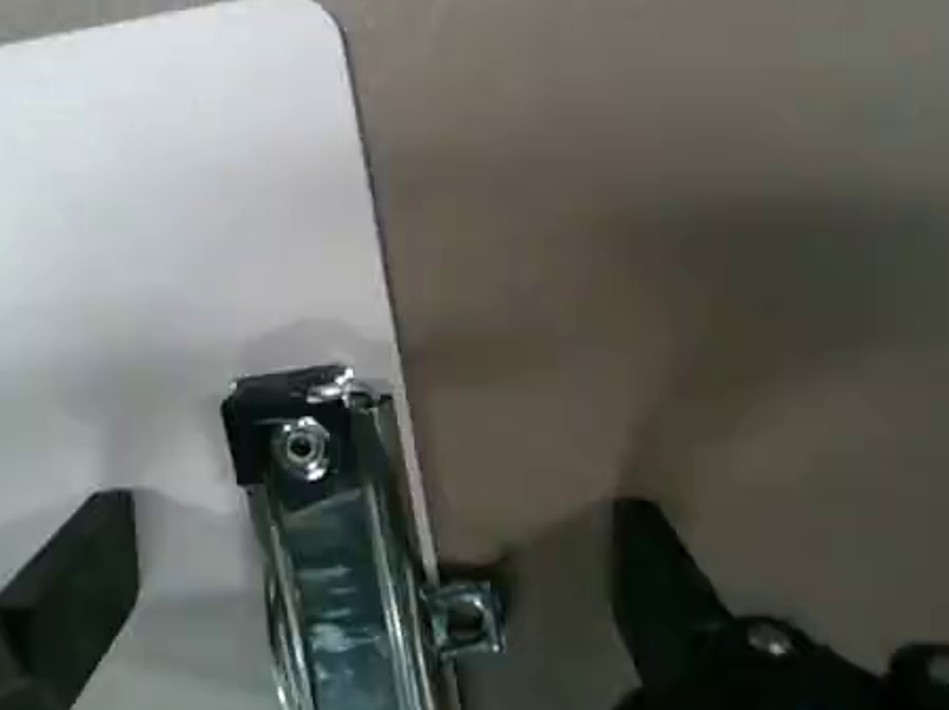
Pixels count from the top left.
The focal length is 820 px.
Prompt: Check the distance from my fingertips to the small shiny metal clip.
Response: 2.8 centimeters

